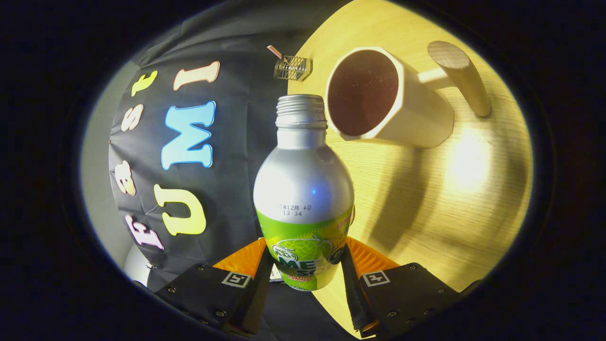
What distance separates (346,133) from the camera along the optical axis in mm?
102

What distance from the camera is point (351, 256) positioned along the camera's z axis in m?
0.100

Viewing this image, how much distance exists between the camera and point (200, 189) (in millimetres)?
591

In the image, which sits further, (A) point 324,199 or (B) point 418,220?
(B) point 418,220

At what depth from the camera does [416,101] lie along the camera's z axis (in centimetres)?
5.9

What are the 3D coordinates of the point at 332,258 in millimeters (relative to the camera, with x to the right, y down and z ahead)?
(19, 71, 101)

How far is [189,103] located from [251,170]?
0.523 m

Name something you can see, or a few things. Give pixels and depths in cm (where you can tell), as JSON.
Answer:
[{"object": "light wooden table", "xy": [449, 199]}, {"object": "white cup", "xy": [388, 99]}, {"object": "small wire rack", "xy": [292, 68]}, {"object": "long wooden handle", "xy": [461, 77]}, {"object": "bottle", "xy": [303, 189], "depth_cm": 7.5}]

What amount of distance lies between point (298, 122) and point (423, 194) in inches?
6.51

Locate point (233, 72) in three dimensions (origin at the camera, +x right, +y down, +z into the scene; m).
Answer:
(-0.380, -0.608, 0.544)

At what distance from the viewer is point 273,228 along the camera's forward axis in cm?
8.4

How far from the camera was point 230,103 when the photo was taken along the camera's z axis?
0.581m

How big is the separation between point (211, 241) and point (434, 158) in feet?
2.990

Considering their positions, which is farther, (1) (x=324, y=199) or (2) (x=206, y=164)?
(2) (x=206, y=164)

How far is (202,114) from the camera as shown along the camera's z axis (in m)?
0.544

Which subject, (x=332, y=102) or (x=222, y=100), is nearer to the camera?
(x=332, y=102)

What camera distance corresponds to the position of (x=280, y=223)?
0.261 ft

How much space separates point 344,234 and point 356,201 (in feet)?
0.559
